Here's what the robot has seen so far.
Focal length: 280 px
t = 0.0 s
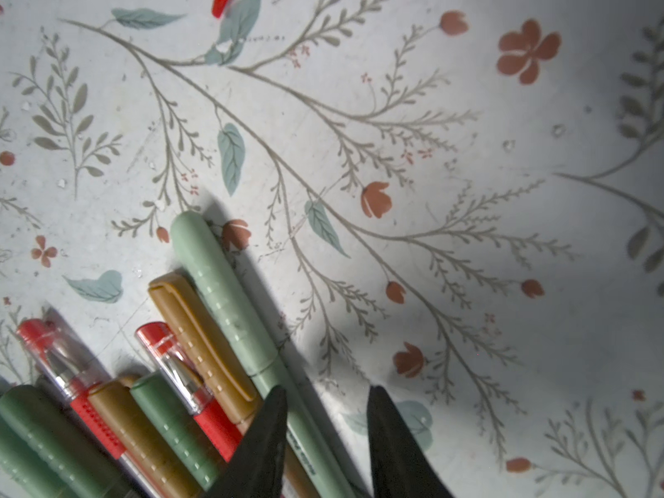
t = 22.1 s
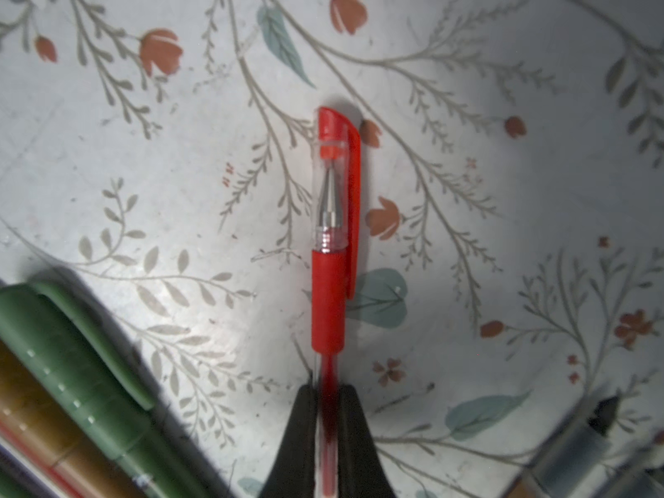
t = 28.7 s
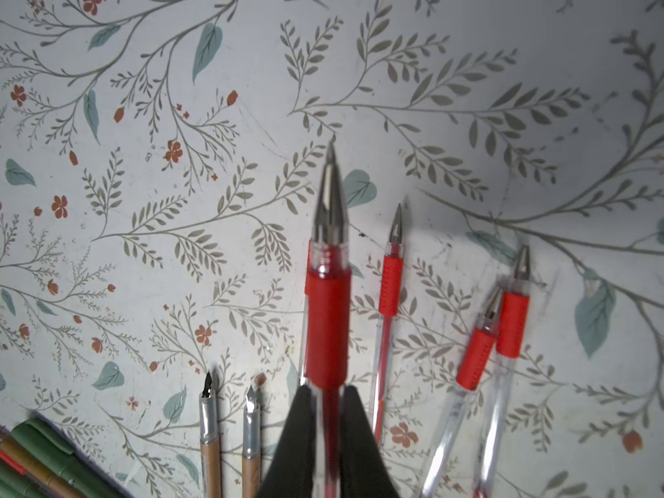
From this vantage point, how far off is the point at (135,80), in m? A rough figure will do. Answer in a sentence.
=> That's 0.18 meters.
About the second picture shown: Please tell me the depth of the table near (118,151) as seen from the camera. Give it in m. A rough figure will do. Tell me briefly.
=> Around 0.08 meters.
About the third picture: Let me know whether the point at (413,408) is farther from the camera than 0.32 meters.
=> No
